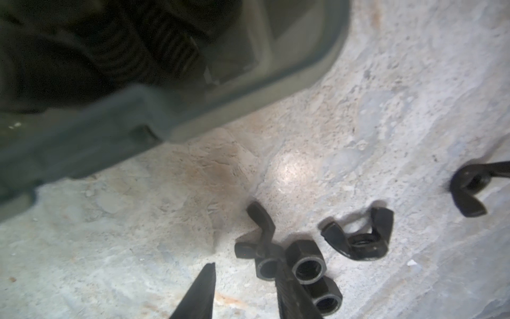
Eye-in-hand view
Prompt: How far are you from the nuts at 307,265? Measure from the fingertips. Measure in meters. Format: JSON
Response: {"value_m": 0.04}

